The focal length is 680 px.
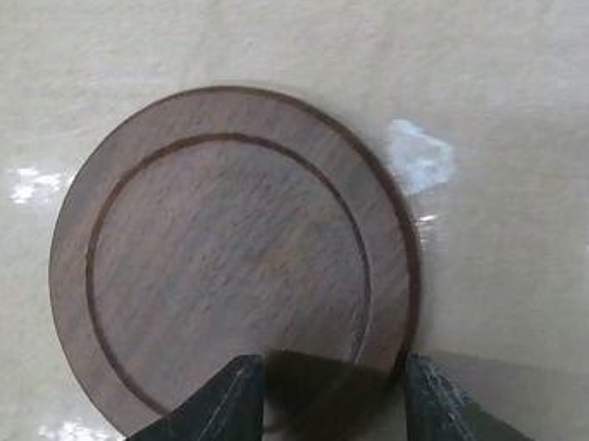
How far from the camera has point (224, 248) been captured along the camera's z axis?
6.11 inches

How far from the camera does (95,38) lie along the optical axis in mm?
174

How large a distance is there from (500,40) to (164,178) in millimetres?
80

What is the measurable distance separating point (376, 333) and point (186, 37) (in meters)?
0.083

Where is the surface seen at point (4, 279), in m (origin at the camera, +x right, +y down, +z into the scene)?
(-0.076, 0.016, 0.181)

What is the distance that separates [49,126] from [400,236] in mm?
94

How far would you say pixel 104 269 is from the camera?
0.164m

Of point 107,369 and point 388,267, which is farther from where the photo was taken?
point 107,369

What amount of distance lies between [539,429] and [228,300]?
0.075 m

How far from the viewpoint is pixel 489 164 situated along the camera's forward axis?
5.72 inches

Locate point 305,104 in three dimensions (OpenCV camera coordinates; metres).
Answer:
(0.003, -0.025, 0.151)

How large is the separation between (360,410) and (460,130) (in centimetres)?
6.5

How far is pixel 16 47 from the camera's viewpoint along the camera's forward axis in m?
0.180

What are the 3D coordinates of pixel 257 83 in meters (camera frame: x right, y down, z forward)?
(-0.008, -0.031, 0.161)

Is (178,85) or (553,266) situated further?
(178,85)

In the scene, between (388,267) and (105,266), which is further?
(105,266)

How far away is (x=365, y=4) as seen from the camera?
6.07 inches

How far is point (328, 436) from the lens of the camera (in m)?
0.148

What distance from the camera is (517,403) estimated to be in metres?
0.142

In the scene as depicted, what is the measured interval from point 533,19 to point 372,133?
0.134ft

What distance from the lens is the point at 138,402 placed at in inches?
6.37
